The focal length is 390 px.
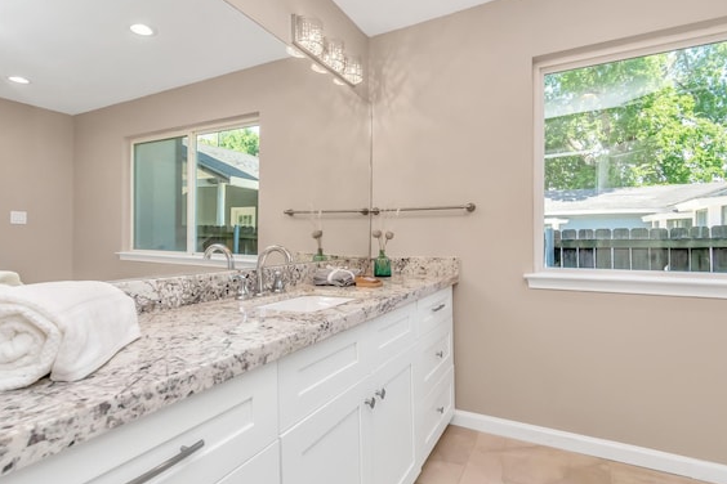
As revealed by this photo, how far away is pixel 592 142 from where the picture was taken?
209 centimetres

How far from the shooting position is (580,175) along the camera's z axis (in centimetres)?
211

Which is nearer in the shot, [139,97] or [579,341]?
[139,97]

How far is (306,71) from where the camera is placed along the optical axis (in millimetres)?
2030

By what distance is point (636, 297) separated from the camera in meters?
1.92

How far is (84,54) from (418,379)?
63.2 inches

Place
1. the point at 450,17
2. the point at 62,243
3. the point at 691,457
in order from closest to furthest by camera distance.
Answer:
the point at 62,243 < the point at 691,457 < the point at 450,17

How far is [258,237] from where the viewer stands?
1686mm

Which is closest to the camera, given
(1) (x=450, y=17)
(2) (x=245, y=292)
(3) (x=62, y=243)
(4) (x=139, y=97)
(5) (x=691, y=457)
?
(3) (x=62, y=243)

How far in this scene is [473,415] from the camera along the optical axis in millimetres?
2229

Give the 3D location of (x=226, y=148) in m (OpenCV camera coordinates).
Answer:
(-0.56, -0.38, 1.58)

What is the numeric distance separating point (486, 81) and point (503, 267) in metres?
1.03

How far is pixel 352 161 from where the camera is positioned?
2.42 meters

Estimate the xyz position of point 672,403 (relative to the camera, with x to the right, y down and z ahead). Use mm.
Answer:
(1417, 746, 1860)

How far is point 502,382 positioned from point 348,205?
1.33m

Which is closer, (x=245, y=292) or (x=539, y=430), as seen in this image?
(x=245, y=292)

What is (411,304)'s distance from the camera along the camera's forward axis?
5.37 ft

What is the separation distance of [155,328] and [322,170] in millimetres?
1438

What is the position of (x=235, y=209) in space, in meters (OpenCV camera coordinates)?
(-0.54, -0.14, 1.61)

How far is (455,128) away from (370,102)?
0.61m

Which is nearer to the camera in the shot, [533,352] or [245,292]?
[245,292]

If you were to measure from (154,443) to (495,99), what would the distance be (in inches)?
86.6

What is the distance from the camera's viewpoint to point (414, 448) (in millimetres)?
1594
